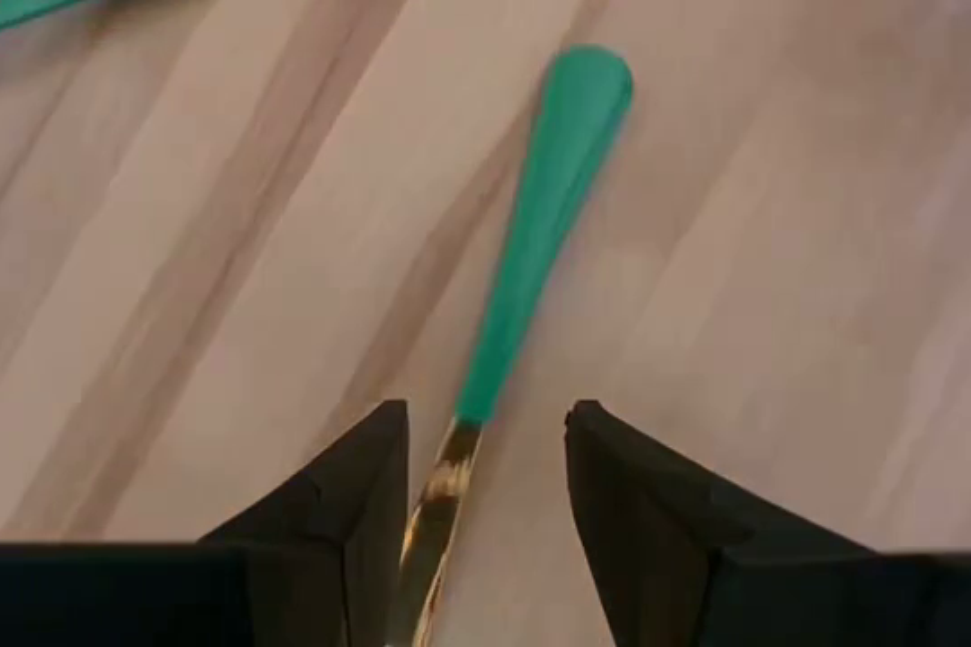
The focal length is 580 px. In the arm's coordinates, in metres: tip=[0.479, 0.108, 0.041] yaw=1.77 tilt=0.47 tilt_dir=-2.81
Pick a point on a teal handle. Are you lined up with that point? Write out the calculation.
Teal handle: at (588, 92)
Where the gripper would land: (480, 417)
Gap right in the picture ≈ 0.026 m
Gap up in the picture ≈ 0.079 m
Picture right, in the arm's axes = (cos(yaw), sin(yaw)) = (cos(1.77), sin(1.77)) = (-0.198, 0.980)
Picture up, in the arm's axes = (-sin(yaw), cos(yaw)) = (-0.980, -0.198)
Move = gap right × picture right + gap up × picture up = 0.026 × (-0.198, 0.980) + 0.079 × (-0.980, -0.198) = (-0.083, 0.010) m
Target = tip + move = (0.479, 0.108) + (-0.083, 0.010) = (0.396, 0.118) m
Distance to move = √((-0.083)² + 0.010²) = 0.084 m
Lined up (within 0.02 m)? 0.084 ≥ 0.02, so no
